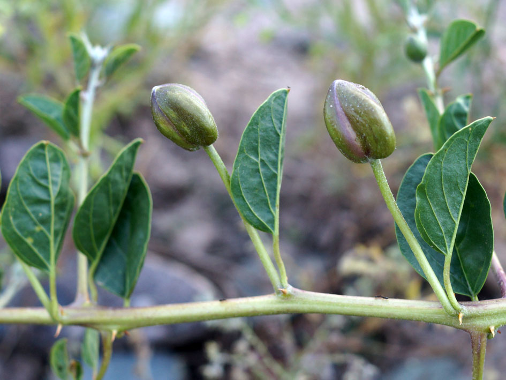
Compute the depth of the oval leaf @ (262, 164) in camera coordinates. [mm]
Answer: 132 mm
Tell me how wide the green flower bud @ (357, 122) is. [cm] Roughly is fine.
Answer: 1 cm
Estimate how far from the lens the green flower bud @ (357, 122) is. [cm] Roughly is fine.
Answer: 12 cm
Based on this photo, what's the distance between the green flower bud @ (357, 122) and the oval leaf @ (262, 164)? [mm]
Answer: 22 mm
